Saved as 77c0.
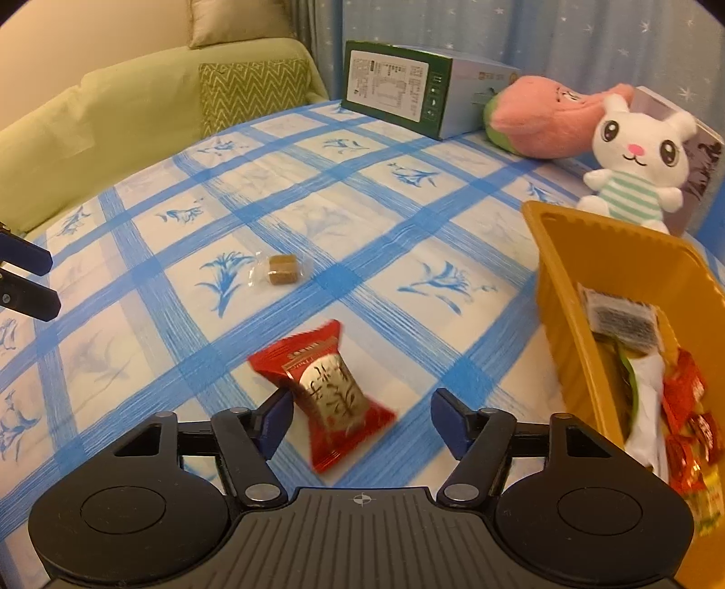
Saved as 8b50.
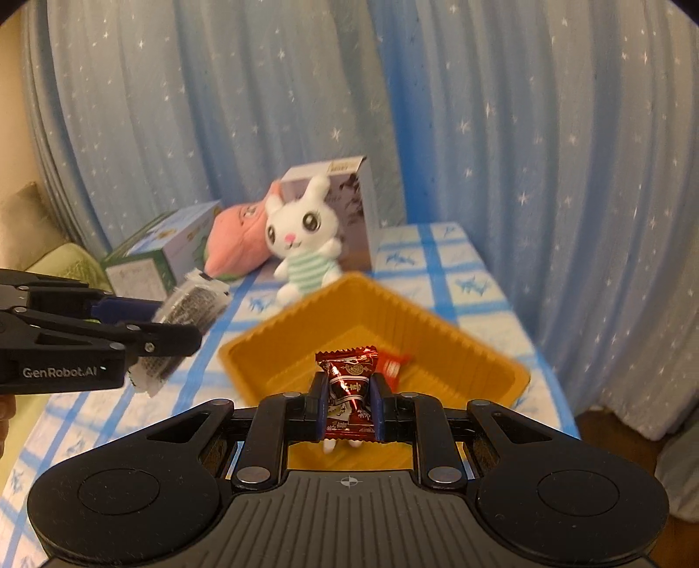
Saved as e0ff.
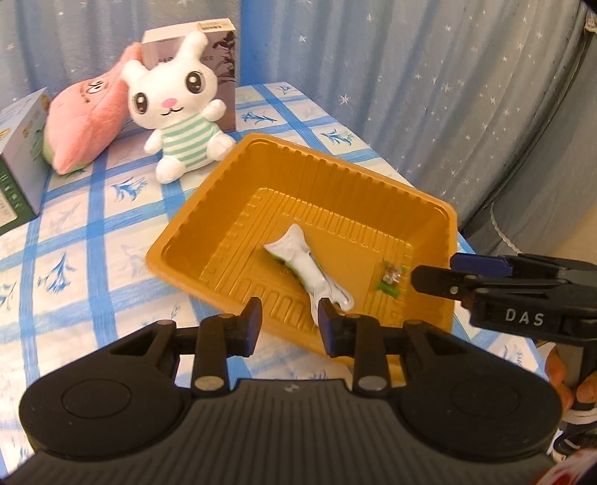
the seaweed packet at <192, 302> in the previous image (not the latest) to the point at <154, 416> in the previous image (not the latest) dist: 29cm
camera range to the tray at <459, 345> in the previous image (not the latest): 32cm
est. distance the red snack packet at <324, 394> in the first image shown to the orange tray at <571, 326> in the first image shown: 12cm
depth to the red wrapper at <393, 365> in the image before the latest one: 35cm
